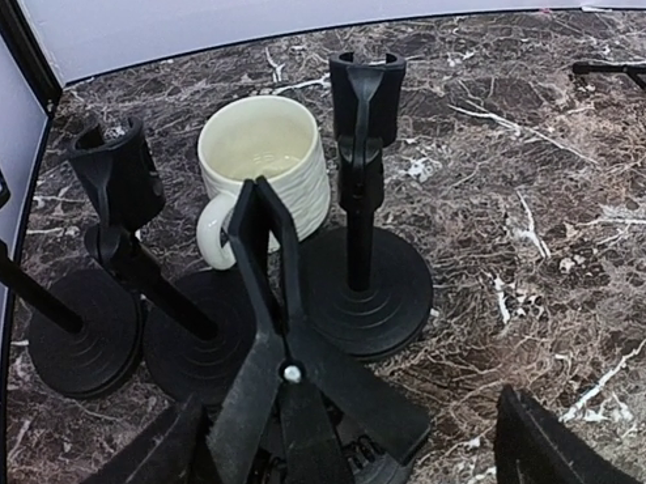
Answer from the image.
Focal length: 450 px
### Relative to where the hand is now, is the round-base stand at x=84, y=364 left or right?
Left

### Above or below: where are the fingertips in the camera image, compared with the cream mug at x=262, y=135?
Below

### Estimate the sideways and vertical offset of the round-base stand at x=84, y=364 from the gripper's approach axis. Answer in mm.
Left: 200 mm / down: 155 mm

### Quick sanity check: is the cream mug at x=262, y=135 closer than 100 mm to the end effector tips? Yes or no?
No

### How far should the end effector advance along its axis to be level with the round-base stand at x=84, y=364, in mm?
139 mm

